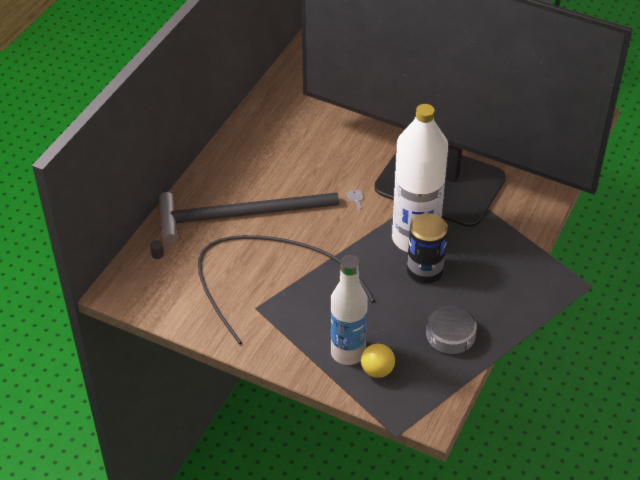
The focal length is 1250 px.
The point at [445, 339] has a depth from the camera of 7 ft.
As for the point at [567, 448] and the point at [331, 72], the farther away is the point at [567, 448].
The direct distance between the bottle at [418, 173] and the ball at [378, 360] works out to 1 ft.
